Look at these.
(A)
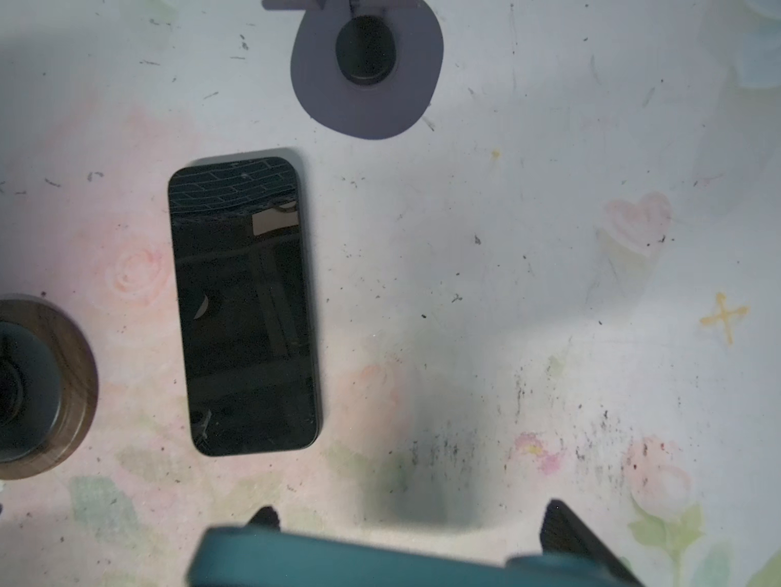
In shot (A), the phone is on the left.
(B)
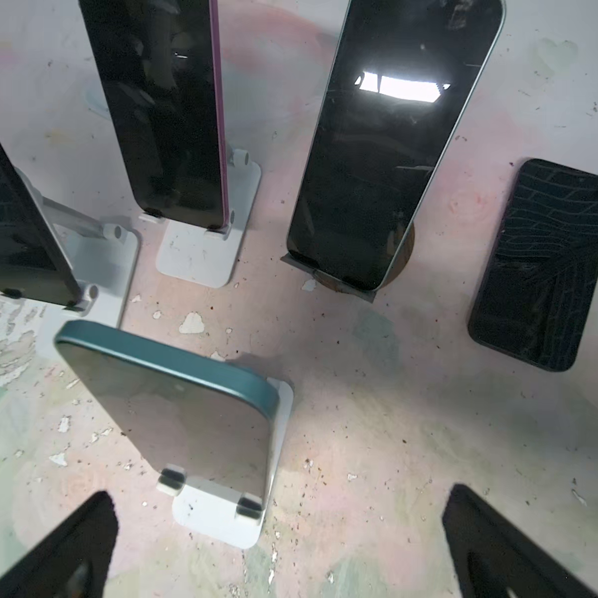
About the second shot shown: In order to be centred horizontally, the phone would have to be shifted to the left.
